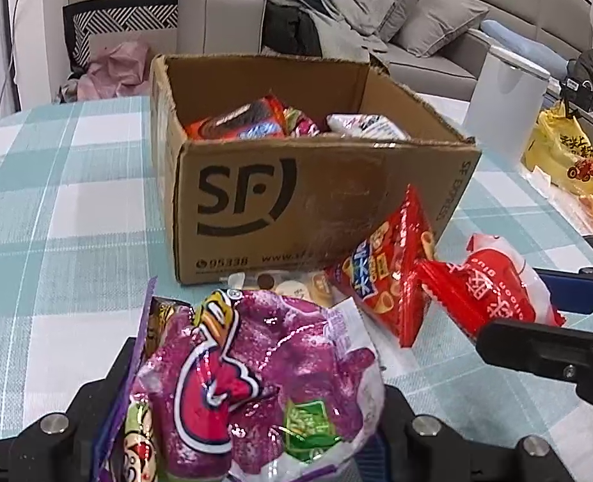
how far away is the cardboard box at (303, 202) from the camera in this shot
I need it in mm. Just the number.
228
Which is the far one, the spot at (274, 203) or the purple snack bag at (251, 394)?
spot at (274, 203)
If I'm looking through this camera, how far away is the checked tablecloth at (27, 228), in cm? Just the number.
25.8
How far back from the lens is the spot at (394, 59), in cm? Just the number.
140.3
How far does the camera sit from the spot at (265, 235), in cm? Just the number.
23.8
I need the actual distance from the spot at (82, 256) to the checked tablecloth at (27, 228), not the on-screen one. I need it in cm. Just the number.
6.4
